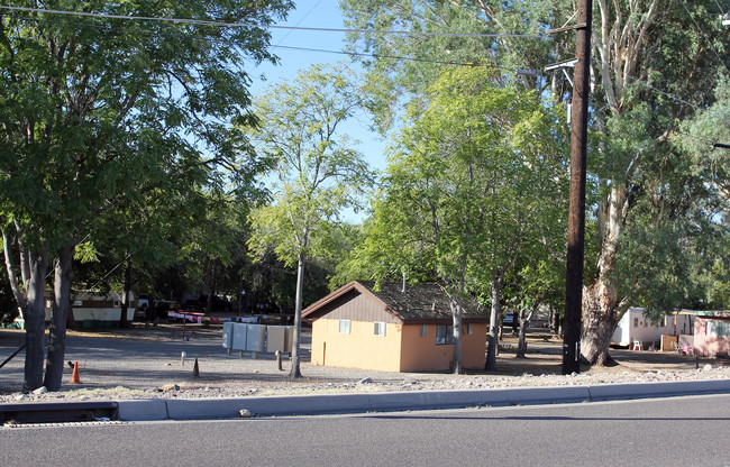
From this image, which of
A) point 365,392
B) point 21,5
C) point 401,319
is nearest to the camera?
point 365,392

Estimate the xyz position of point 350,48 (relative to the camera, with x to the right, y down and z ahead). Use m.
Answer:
(-0.73, -9.64, 35.59)

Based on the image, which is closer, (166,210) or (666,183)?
(166,210)

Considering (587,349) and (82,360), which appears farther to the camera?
(587,349)

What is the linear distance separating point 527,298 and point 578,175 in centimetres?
2043

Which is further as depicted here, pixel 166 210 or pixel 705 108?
pixel 705 108

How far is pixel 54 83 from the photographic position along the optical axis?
48.1 feet

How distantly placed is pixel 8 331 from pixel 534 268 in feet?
112

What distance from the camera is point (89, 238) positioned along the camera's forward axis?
16844 millimetres

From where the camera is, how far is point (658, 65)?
30406 mm

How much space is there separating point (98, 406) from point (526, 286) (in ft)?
94.3

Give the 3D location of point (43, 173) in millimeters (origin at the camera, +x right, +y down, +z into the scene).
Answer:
(-6639, -1240, 14078)

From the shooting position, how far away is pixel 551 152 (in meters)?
28.0

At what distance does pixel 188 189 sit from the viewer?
49.8ft

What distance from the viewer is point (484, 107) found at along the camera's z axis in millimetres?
27250

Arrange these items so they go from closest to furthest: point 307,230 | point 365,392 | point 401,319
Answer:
point 365,392
point 307,230
point 401,319

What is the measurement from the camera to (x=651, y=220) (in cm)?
3109

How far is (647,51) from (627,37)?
146 cm

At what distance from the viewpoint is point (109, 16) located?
42.2 ft

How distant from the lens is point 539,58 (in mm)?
31531

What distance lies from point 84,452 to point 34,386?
33.7 feet

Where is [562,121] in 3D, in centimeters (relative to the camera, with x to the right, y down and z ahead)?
(818, -464, 2831)

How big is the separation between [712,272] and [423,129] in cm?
1484
